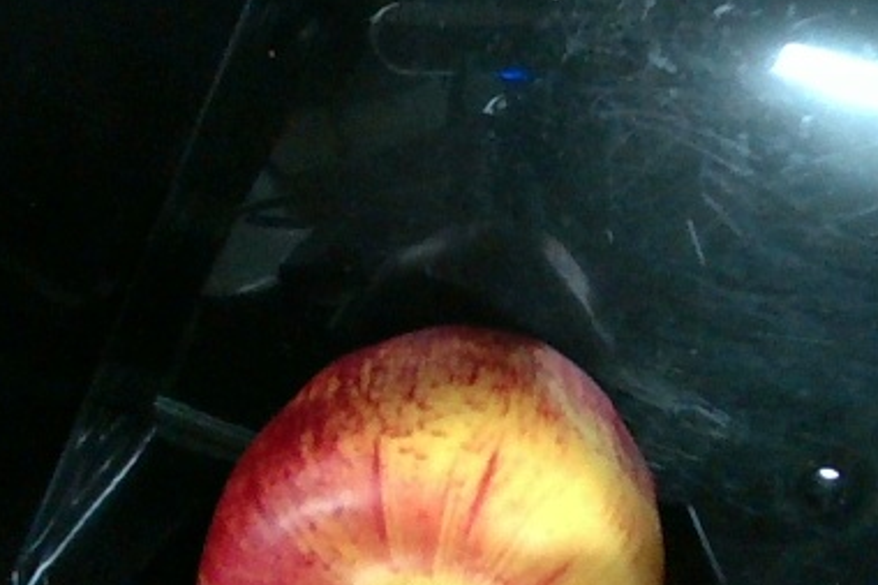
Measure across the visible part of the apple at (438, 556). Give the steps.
Physical span ≈ 6.5 cm
Endpoints: (204, 556), (661, 556)
Span in pixels = 661 − 204 = 457 px
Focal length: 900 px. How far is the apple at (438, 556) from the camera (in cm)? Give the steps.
Depth = focal length × physical span / span in pixels = 900 × 6.5 / 457 = 12.8 cm
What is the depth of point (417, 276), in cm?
18.3
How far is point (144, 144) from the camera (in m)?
0.158
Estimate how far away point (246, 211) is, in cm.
18.1
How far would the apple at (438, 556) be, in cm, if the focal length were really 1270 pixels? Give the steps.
Depth = focal length × physical span / span in pixels = 1270 × 6.5 / 457 = 18.1 cm
